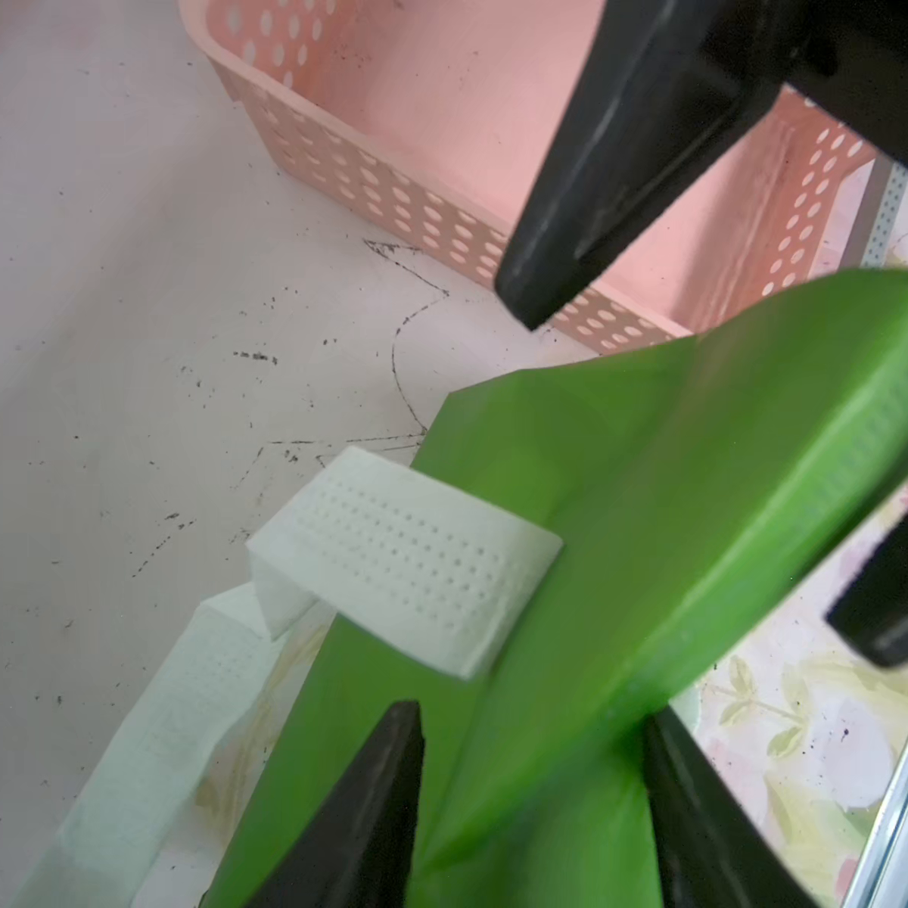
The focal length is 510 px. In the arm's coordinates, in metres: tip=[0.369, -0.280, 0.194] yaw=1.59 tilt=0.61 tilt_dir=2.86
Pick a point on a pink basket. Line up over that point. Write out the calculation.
Pink basket: pixel (402, 99)
Where the gripper would land: (458, 581)
Error right in the picture ≈ -0.032 m
Error up in the picture ≈ 0.243 m
Picture right, in the arm's axes = (cos(yaw), sin(yaw)) = (cos(1.59), sin(1.59)) = (-0.019, 1.000)
Picture up, in the arm's axes = (-sin(yaw), cos(yaw)) = (-1.000, -0.019)
Move = error right × picture right + error up × picture up = -0.032 × (-0.019, 1.000) + 0.243 × (-1.000, -0.019) = (-0.242, -0.037) m
Goal = tip + move = (0.369, -0.280) + (-0.242, -0.037) = (0.127, -0.317) m
Distance to move = √((-0.242)² + (-0.037)²) = 0.245 m
Lined up already (within 0.02 m)? 0.245 ≥ 0.02, so no
